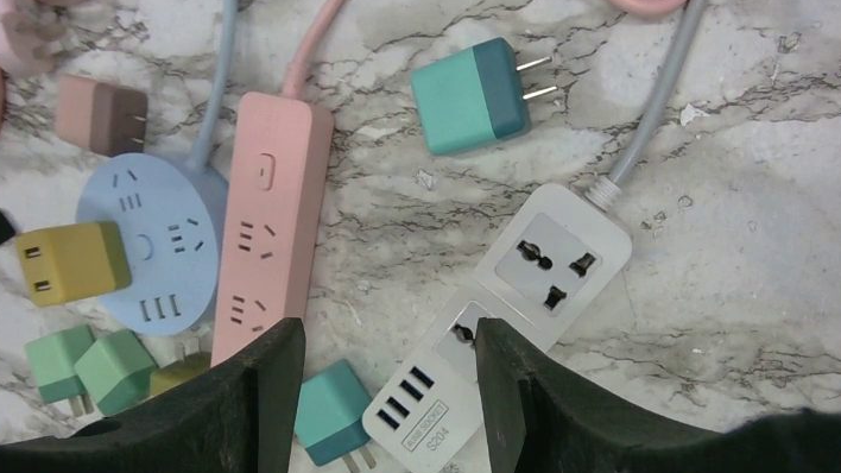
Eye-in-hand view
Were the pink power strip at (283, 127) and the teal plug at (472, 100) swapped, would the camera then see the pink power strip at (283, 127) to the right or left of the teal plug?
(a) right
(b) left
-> a
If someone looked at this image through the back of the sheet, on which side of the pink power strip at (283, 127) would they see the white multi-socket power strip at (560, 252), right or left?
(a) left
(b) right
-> a
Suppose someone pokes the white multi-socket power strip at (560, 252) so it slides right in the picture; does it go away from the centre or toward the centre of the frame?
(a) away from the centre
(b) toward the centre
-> a
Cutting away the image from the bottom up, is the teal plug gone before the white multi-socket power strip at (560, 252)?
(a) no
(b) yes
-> a
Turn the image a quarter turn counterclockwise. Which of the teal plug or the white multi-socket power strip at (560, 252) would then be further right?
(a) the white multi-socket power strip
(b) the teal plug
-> a
